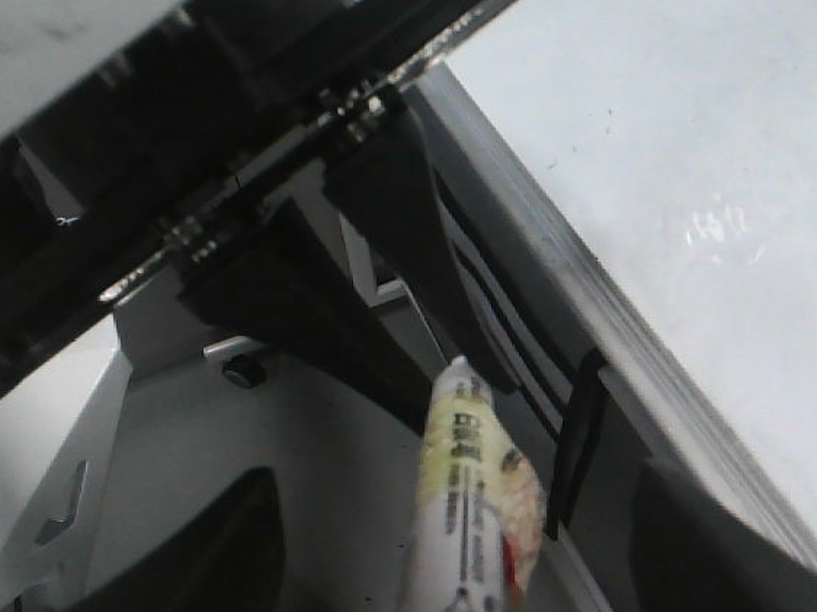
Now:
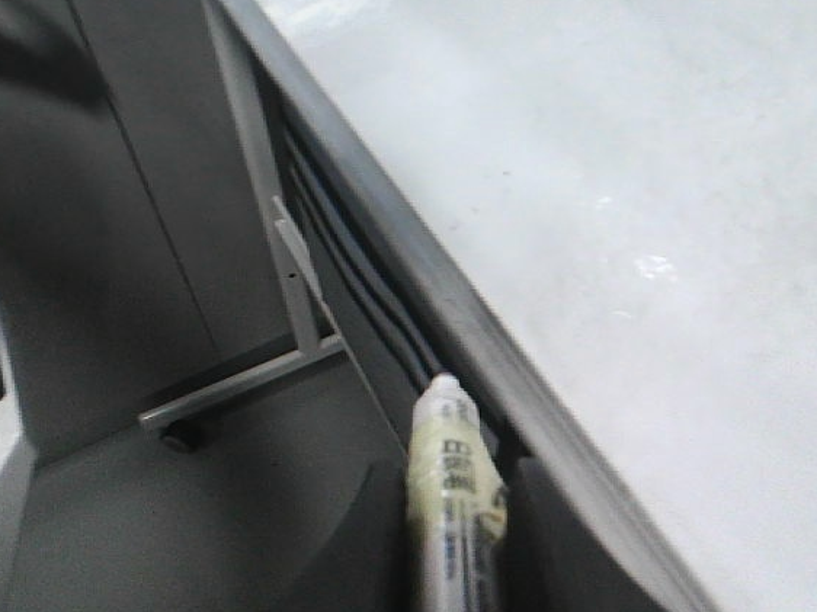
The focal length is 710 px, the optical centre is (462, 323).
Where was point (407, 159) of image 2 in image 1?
[503, 97]
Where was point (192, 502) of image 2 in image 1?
[252, 433]
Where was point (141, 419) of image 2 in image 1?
[206, 352]
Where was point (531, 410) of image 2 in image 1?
[630, 351]
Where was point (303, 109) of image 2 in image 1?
hidden
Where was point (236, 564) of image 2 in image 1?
[293, 494]
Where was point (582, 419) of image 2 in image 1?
[683, 361]
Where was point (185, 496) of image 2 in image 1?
[245, 427]
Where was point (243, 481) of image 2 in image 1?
[300, 416]
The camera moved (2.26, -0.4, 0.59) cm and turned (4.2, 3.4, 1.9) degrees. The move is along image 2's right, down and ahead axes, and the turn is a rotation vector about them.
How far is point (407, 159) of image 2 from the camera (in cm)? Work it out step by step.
Same point in image 1: (503, 97)
Lens distortion: small
Without the rotation = (503, 97) rotated by (-4.2, -3.4, -1.9) degrees = (454, 153)
Disparity in x = 454 - 407 = 47 px
Pixels from centre = 454 - 462 = -8 px
Depth = (focal length × move right - pixels from centre × move ahead) / disparity = (710 × 2.26 - (-8) × 0.59) / 47 = (1604.6 - (-4.72)) / 47 = 1609.32 / 47 = 34.2 cm
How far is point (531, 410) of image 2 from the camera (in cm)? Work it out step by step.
Same point in image 1: (630, 351)
Lens distortion: small
Without the rotation = (630, 351) rotated by (-4.2, -3.4, -1.9) degrees = (589, 398)
Disparity in x = 589 - 531 = 58 px
Pixels from centre = 589 - 462 = 127 px
Depth = (focal length × move right - pixels from centre × move ahead) / disparity = (710 × 2.26 - 127 × 0.59) / 58 = (1604.6 - 74.93) / 58 = 1529.67 / 58 = 26.4 cm
